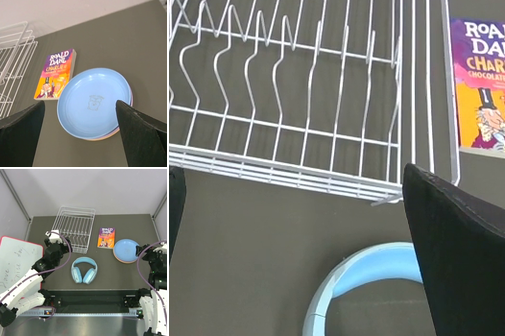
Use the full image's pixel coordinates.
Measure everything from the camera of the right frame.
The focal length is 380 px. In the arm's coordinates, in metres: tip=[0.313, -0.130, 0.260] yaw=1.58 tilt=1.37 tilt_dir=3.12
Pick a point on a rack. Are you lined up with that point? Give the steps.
Rack: at (275, 124)
Going straight down, the gripper lands at: (261, 265)
Gap right in the picture ~ 0.009 m
Gap up in the picture ~ 0.150 m
Picture right, in the arm's axes = (cos(yaw), sin(yaw)) = (cos(1.58), sin(1.58)) = (-0.009, 1.000)
Picture up, in the arm's axes = (-sin(yaw), cos(yaw)) = (-1.000, -0.009)
Move = gap right * picture right + gap up * picture up = 0.009 * (-0.009, 1.000) + 0.150 * (-1.000, -0.009) = (-0.150, 0.008) m
Goal = tip + move = (0.313, -0.130) + (-0.150, 0.008) = (0.163, -0.122) m
Distance to move = sqrt((-0.150)**2 + 0.008**2) = 0.150 m
Lined up (within 0.02 m)? 0.150 >= 0.02, so no
